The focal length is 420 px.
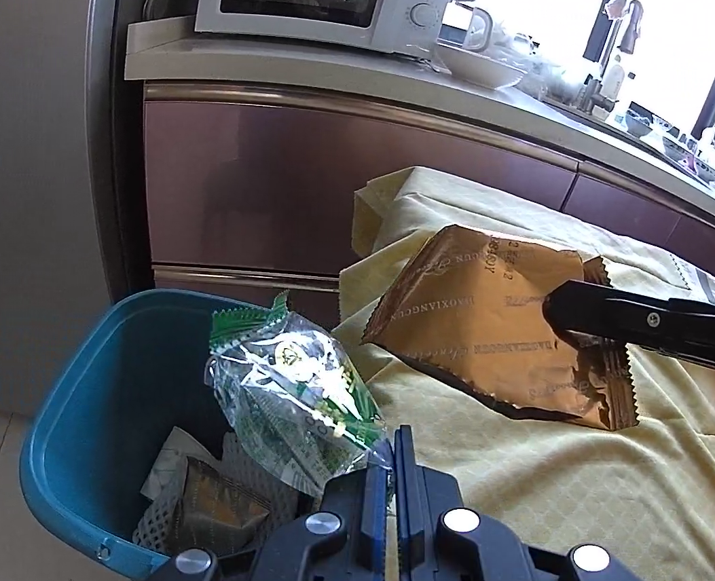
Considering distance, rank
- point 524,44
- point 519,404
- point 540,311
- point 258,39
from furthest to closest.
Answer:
point 524,44, point 258,39, point 540,311, point 519,404

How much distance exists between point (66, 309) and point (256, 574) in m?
0.727

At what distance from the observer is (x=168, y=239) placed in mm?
667

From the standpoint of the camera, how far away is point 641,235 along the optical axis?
756mm

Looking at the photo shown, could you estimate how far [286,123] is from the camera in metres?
0.571

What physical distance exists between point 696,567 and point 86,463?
0.401 m

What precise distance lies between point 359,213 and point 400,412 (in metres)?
0.377

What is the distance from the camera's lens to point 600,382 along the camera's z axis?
12.8 cm

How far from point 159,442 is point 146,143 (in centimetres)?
44.0

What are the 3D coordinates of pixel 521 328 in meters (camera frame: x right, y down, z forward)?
(0.060, 0.013, 0.145)

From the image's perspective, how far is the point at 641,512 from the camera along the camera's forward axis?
0.164 m

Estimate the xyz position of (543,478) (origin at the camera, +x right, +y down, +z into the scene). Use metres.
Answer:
(0.090, 0.090, 0.173)

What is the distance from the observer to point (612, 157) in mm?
643

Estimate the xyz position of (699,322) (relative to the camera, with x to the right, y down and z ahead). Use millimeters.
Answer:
(110, 7, 102)

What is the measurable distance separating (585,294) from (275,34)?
0.728 m

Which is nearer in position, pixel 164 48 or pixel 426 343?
pixel 426 343

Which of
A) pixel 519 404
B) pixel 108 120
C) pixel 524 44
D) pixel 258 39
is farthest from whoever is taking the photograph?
pixel 524 44

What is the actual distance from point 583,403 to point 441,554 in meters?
0.082

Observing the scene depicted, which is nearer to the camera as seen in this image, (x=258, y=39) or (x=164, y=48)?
(x=164, y=48)

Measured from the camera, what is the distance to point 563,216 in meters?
0.464

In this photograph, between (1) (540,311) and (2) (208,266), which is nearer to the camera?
(1) (540,311)

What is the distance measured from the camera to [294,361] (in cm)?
11.0

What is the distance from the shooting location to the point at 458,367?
0.451 ft
